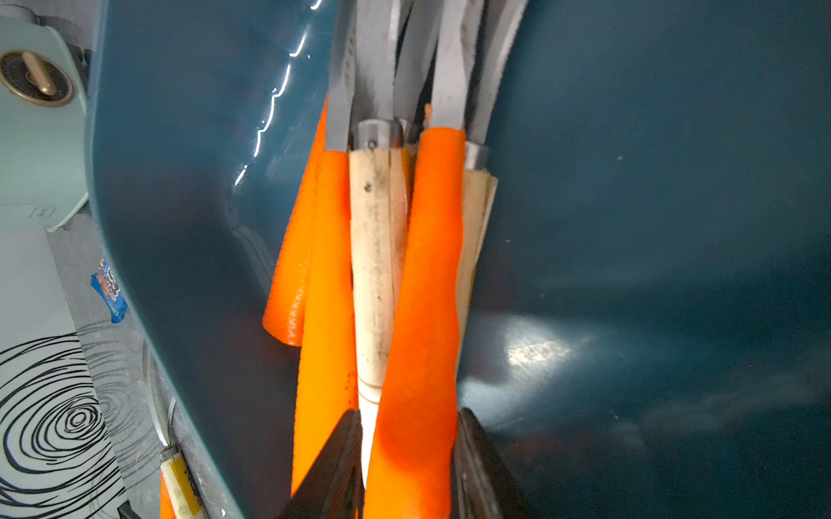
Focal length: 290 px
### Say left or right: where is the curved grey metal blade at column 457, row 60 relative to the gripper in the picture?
right

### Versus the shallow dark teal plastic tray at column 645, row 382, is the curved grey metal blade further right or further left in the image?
left

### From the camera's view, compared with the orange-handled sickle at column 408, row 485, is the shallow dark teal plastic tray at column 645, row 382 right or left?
right

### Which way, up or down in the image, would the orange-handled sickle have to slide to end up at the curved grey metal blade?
up

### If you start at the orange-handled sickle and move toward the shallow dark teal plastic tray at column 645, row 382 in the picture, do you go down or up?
up

